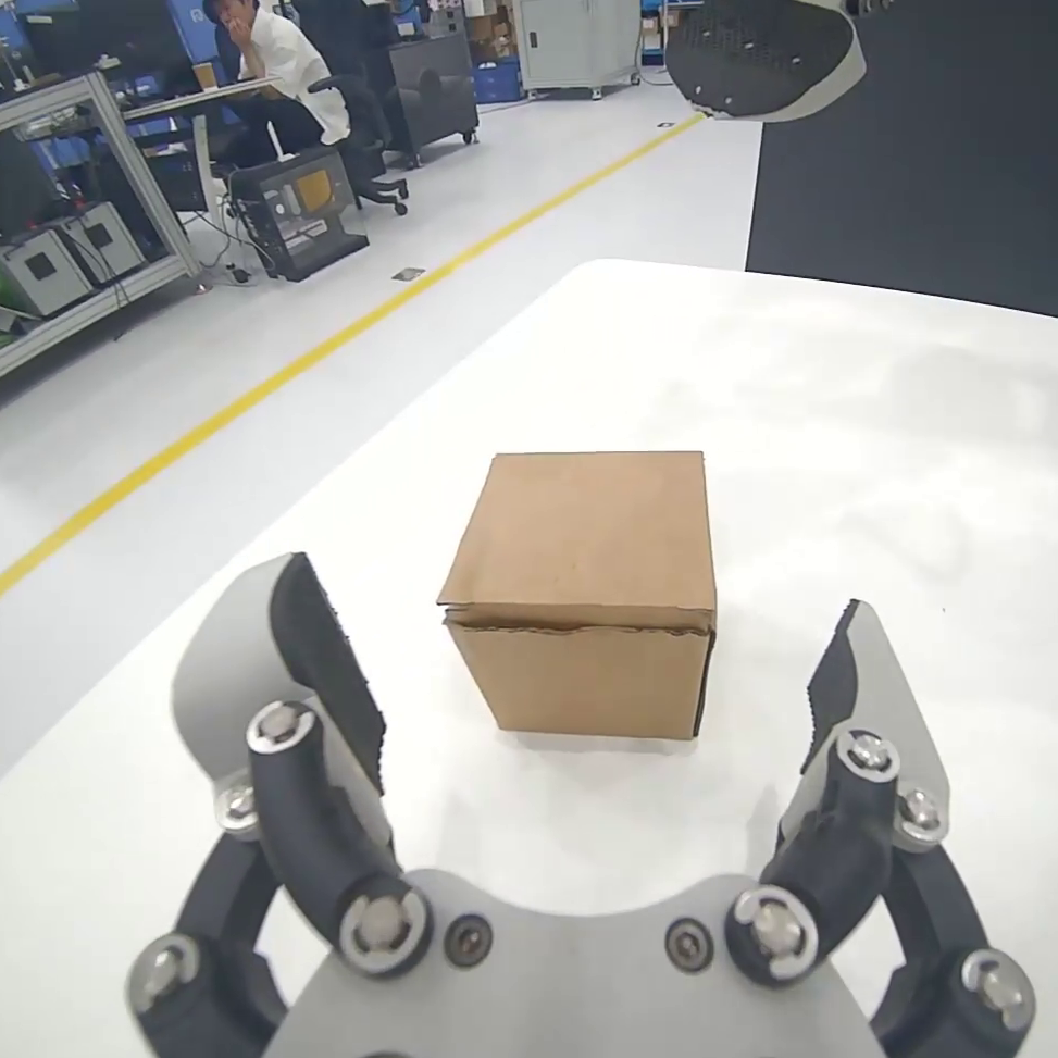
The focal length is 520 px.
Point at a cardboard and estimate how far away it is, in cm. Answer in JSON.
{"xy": [579, 595], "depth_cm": 15.1}
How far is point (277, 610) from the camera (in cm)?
8.4
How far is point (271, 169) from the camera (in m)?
2.16
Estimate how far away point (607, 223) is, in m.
2.52
